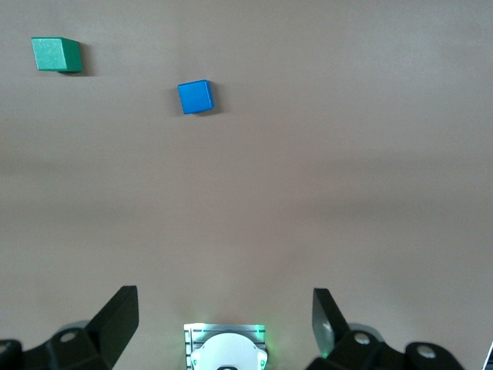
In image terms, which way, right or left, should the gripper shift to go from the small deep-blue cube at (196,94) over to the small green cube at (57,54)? left
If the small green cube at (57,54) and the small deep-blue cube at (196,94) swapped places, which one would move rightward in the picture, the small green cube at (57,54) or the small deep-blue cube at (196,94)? the small green cube
